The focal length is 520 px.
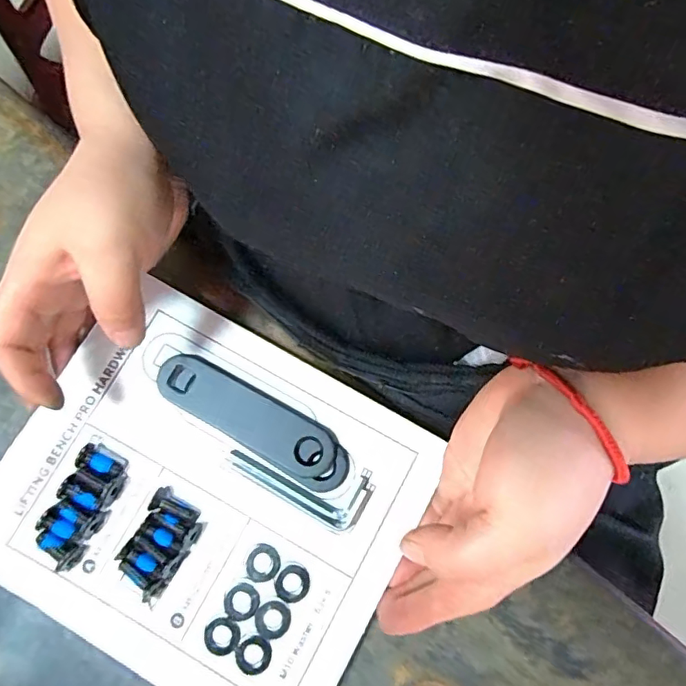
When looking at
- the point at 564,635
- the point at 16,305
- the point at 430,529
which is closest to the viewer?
the point at 430,529

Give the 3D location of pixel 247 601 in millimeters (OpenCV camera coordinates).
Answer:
(-52, 142, 286)

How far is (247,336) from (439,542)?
17.2cm

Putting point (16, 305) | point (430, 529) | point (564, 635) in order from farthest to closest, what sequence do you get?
point (564, 635), point (16, 305), point (430, 529)

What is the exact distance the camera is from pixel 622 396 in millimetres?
202

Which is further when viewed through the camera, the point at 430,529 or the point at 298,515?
the point at 298,515

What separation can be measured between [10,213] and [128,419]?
0.576 feet

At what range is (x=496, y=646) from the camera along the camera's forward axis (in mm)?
284

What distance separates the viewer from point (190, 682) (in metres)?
0.281

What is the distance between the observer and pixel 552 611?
0.935 feet

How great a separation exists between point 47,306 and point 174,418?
0.090 metres

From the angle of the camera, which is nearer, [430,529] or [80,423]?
[430,529]

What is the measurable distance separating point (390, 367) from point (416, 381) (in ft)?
0.056

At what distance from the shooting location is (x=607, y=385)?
0.671 feet

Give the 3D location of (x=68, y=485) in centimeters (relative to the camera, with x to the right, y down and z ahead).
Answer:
(-15.1, 7.9, 29.0)

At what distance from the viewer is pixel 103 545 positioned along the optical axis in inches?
11.63

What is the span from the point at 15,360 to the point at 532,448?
244mm

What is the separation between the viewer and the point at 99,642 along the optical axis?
29.2cm

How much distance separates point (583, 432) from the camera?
200mm

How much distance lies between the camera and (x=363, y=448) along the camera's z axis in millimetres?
300

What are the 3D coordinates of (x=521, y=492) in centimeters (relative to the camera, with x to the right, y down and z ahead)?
(7.0, 5.8, 19.9)

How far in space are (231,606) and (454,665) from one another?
0.128 m
